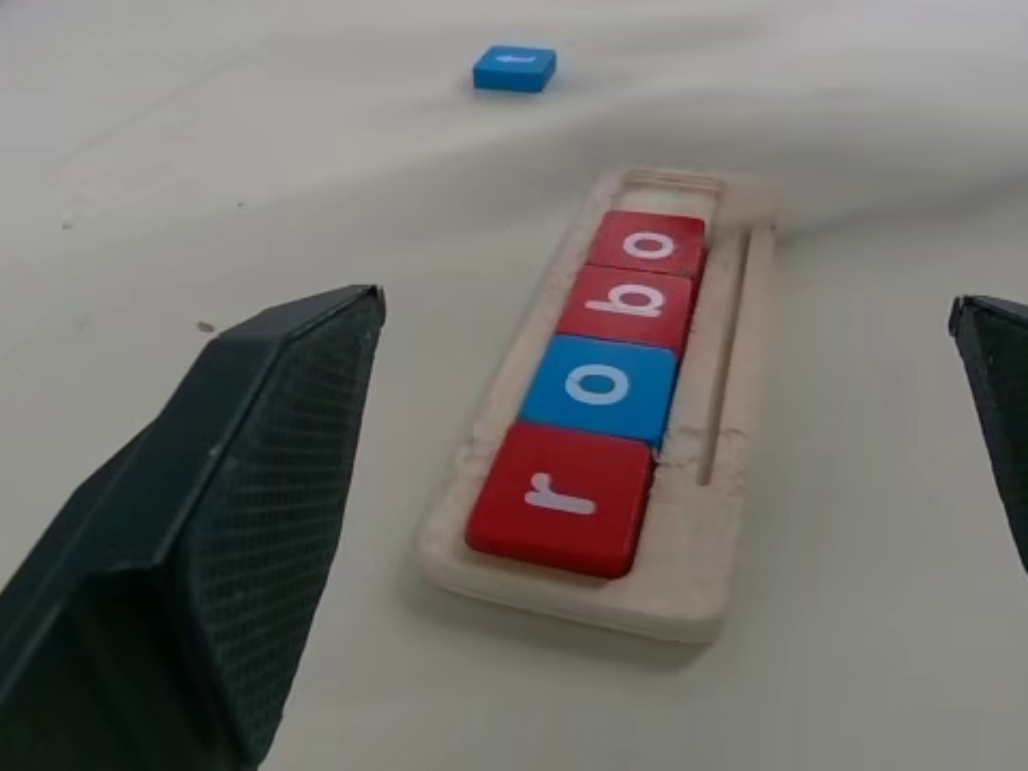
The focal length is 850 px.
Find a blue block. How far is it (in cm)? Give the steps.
Position in the image: (598, 386)
Edges: (538, 372), (668, 400)
Size in pixels = √((668 - 538)² + (400 - 372)²) = 133 px
True size ≈ 3.2 cm
Distance from the camera = focal length · true size / size in pixels = 850 · 3.2 / 133 = 20.5 cm
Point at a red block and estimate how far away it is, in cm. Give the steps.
Position in the image: (564, 493)
Edges: (488, 482), (641, 514)
Size in pixels = √((641 - 488)² + (514 - 482)²) = 156 px
True size ≈ 3.2 cm
Distance from the camera = focal length · true size / size in pixels = 850 · 3.2 / 156 = 17.4 cm
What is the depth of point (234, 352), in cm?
7.3
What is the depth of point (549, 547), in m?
0.160
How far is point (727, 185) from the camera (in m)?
0.297
